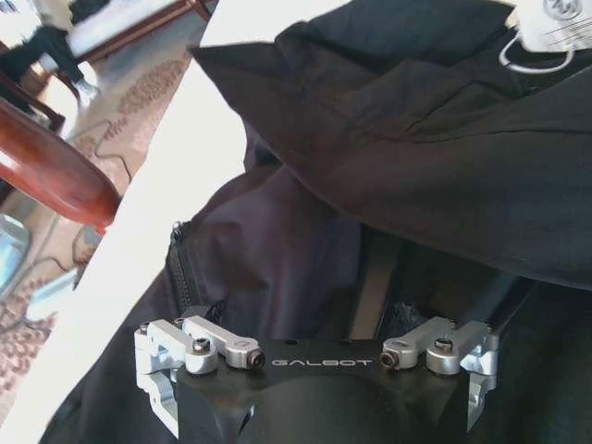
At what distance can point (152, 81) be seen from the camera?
2549mm

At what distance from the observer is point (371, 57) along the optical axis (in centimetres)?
26.6

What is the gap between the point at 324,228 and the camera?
0.22 m

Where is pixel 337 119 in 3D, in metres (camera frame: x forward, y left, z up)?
(0.232, -0.030, 0.067)

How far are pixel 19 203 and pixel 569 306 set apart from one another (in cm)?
284.0

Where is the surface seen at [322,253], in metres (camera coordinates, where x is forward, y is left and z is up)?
(0.218, -0.019, -0.018)

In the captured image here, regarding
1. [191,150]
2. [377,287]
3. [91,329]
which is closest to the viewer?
[377,287]

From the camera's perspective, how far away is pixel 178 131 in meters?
0.48

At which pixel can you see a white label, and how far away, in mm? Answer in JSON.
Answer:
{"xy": [555, 22], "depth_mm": 246}

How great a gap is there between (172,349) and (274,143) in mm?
136

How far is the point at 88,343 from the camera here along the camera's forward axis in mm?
314

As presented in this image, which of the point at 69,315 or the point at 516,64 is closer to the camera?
the point at 516,64

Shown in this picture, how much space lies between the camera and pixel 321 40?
26.5 cm

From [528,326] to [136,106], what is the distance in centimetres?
264.4

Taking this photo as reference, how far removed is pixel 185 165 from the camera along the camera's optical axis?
426 mm

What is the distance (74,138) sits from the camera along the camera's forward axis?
101.46 inches

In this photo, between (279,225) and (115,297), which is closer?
(279,225)

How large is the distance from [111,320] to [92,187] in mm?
325
